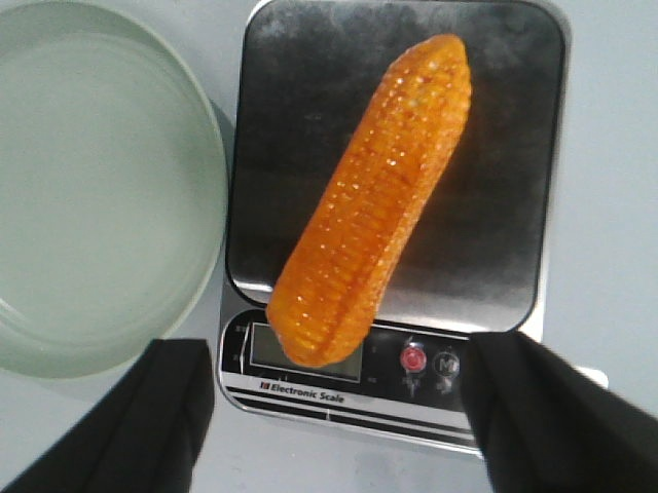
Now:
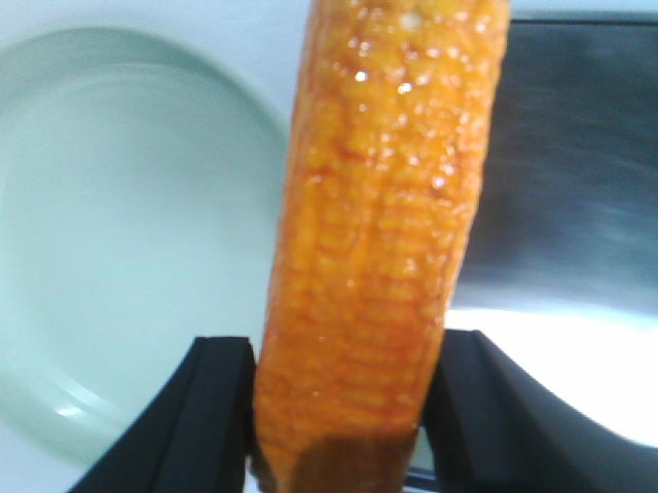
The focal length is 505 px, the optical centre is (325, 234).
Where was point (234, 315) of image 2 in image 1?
[145, 247]
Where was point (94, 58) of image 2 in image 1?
[36, 32]
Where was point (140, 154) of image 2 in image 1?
[72, 112]
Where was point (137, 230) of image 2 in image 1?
[68, 176]
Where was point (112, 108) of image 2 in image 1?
[51, 74]
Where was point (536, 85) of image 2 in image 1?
[361, 47]
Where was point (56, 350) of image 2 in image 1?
out of view
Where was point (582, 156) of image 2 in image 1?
hidden
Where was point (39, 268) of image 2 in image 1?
out of view
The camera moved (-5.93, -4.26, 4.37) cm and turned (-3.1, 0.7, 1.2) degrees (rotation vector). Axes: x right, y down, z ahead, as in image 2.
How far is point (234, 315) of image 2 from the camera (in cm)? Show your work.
In image 1: (145, 247)
Lens distortion: small
Without the rotation = (145, 247) rotated by (3.1, -0.7, -1.2) degrees = (138, 224)
Disparity in x = 138 − 234 = -96 px
Pixels from centre = 138 − 325 = -187 px
Depth = (focal length × move right − pixels from centre × move ahead) ÷ disparity = (505 × (-5.93) − (-187) × 4.37) ÷ (-96) = (-2994.65 − (-817.19)) ÷ (-96) = -2177.46 ÷ (-96) = 22.7 cm
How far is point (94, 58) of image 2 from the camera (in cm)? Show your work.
In image 1: (36, 32)
Lens distortion: small
Without the rotation = (36, 32) rotated by (3.1, -0.7, -1.2) degrees = (16, 4)
Disparity in x = 16 − 94 = -78 px
Pixels from centre = 16 − 325 = -309 px
Depth = (focal length × move right − pixels from centre × move ahead) ÷ disparity = (505 × (-5.93) − (-309) × 4.37) ÷ (-78) = (-2994.65 − (-1350.33)) ÷ (-78) = -1644.32 ÷ (-78) = 21.1 cm
